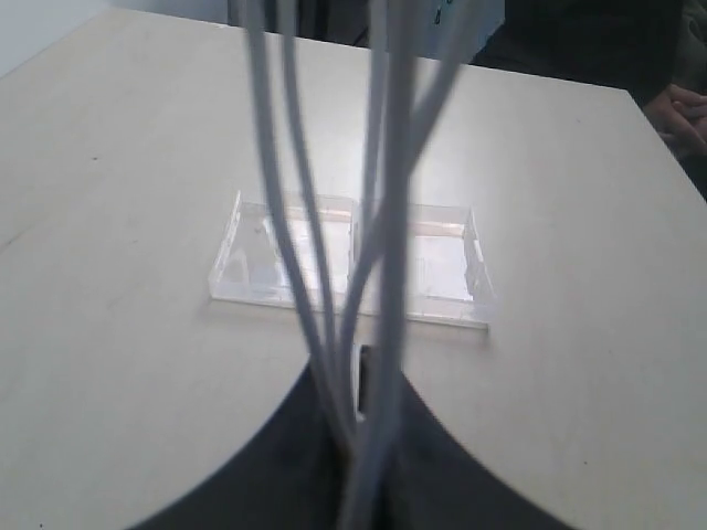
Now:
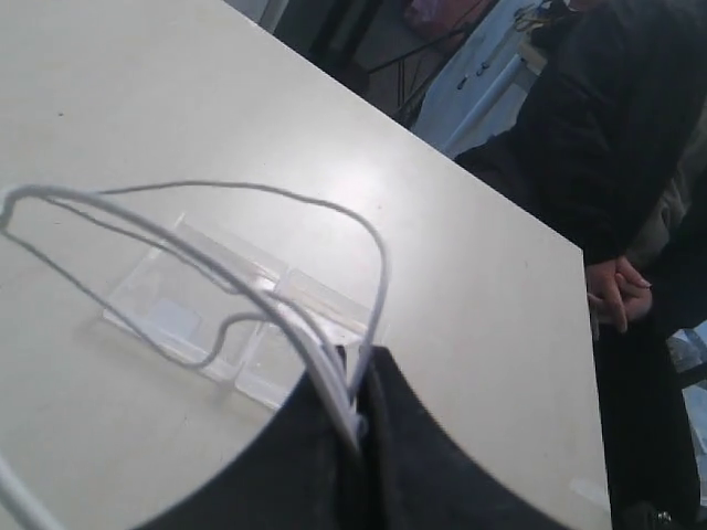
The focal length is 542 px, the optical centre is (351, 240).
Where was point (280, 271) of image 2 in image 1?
[348, 207]
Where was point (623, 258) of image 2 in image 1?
[673, 86]
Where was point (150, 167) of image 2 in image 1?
[192, 169]
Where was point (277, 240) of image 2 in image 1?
[334, 185]
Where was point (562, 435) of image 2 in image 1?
[692, 247]
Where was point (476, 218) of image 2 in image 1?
[510, 101]
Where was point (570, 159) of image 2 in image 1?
[576, 16]
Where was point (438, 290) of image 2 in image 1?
[504, 172]
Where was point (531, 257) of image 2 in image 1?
[581, 114]
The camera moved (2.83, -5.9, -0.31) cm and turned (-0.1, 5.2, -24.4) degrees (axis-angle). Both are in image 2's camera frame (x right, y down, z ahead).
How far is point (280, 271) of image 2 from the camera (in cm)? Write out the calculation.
Match in image 1: (348, 207)
Lens distortion: small
With the camera's turn undone = (348, 207) rotated by (0.1, -5.2, 24.4) degrees = (314, 197)
Shift in y = 197 - 271 = -74 px
Pixels from centre = 197 - 240 = -43 px
Depth = (focal length × move down - pixels from centre × move ahead) / shift = (542 × (-5.9) - (-43) × (-0.31)) / (-74) = (-3197.8 - 13.33) / (-74) = -3211.13 / (-74) = 43.4 cm
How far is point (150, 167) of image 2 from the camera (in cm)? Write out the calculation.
Match in image 1: (192, 169)
Lens distortion: small
With the camera's turn undone = (192, 169) rotated by (0.1, -5.2, 24.4) degrees = (184, 95)
Shift in y = 95 - 167 = -72 px
Pixels from centre = 95 - 240 = -145 px
Depth = (focal length × move down - pixels from centre × move ahead) / shift = (542 × (-5.9) - (-145) × (-0.31)) / (-72) = (-3197.8 - 44.95) / (-72) = -3242.75 / (-72) = 45.0 cm
